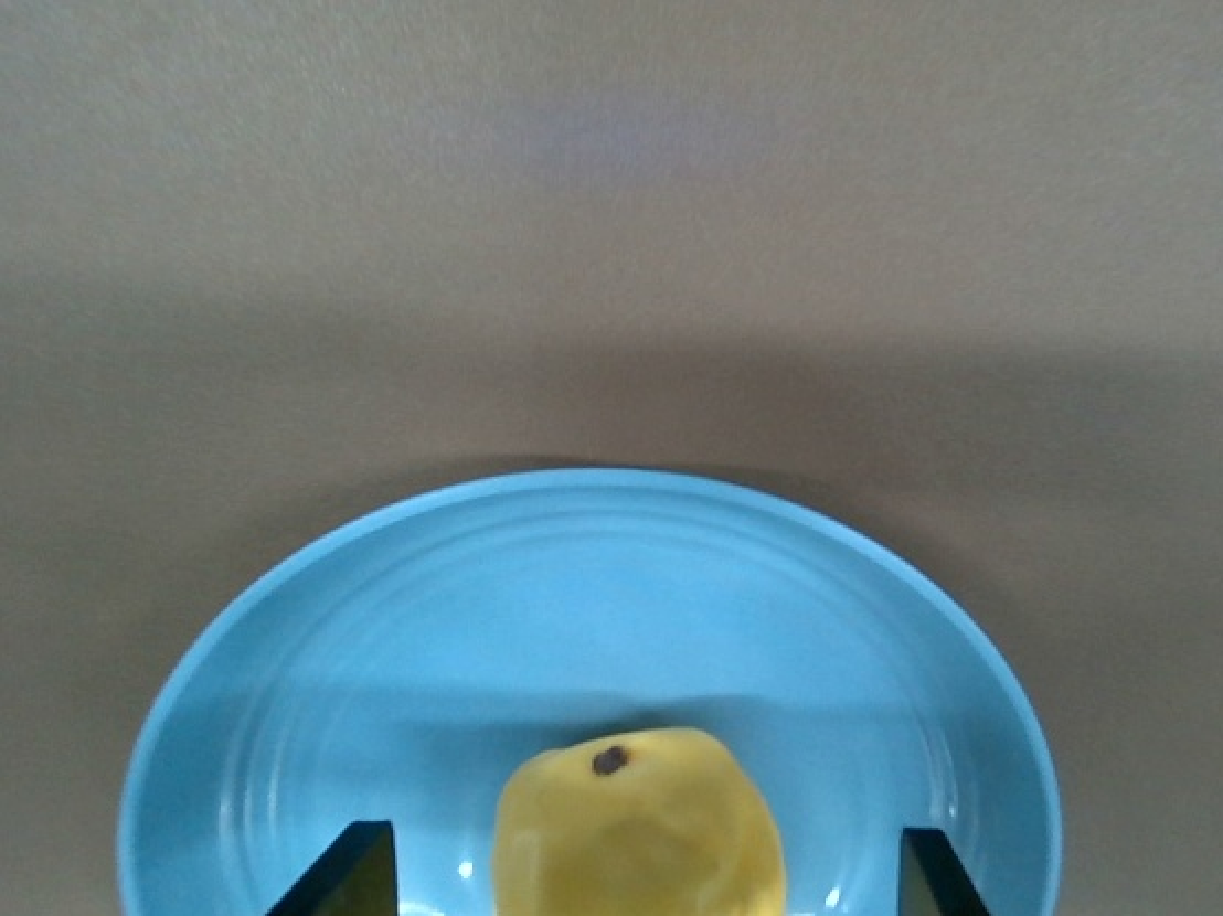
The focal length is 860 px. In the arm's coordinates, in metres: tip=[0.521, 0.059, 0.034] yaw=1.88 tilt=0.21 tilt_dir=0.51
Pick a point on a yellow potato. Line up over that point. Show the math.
Yellow potato: pixel (636, 886)
Where the gripper would land: (655, 844)
Offset right in the image ≈ -0.003 m
Offset up in the image ≈ -0.001 m
Image right, in the arm's axes = (cos(yaw), sin(yaw)) = (cos(1.88), sin(1.88)) = (-0.304, 0.953)
Image up, in the arm's axes = (-sin(yaw), cos(yaw)) = (-0.953, -0.304)
Move = offset right * image right + offset up * image up = -0.003 * (-0.304, 0.953) + (-0.001) * (-0.953, -0.304) = (0.002, -0.003) m
Target = tip + move = (0.521, 0.059) + (0.002, -0.003) = (0.523, 0.056) m
Length of the move = sqrt(0.002^2 + (-0.003)^2) = 0.004 m
Lined up already (within 0.02 m)? 0.004 < 0.02, so yes
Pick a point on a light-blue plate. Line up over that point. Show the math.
Light-blue plate: pixel (444, 641)
Where the gripper would land: (655, 844)
Offset right in the image ≈ -0.045 m
Offset up in the image ≈ 0.029 m
Image right, in the arm's axes = (cos(yaw), sin(yaw)) = (cos(1.88), sin(1.88)) = (-0.304, 0.953)
Image up, in the arm's axes = (-sin(yaw), cos(yaw)) = (-0.953, -0.304)
Move = offset right * image right + offset up * image up = -0.045 * (-0.304, 0.953) + 0.029 * (-0.953, -0.304) = (-0.014, -0.052) m
Target = tip + move = (0.521, 0.059) + (-0.014, -0.052) = (0.507, 0.007) m
Length of the move = sqrt((-0.014)^2 + (-0.052)^2) = 0.054 m
Lined up already (within 0.02 m)? 0.054 >= 0.02, so no
